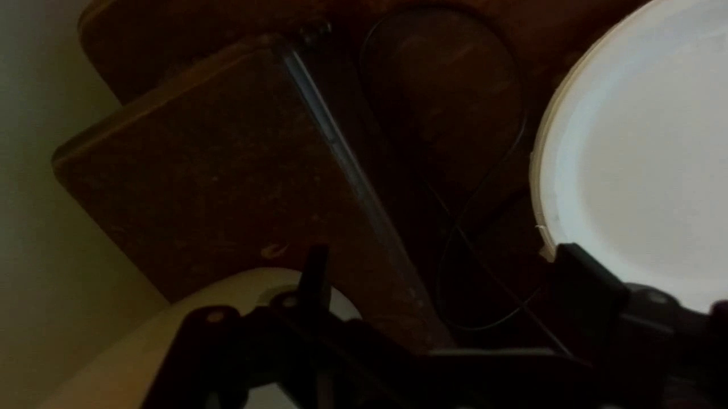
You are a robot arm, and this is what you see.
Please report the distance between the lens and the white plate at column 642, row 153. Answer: Approximately 12.4 inches
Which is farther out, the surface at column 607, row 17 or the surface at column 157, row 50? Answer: The surface at column 157, row 50
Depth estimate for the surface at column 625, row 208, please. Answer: Approximately 13.2 inches
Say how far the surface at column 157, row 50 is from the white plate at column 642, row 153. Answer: Approximately 17.0 inches
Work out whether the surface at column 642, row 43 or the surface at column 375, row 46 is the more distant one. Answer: The surface at column 375, row 46
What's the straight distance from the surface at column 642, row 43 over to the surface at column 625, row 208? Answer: Approximately 5.0 inches
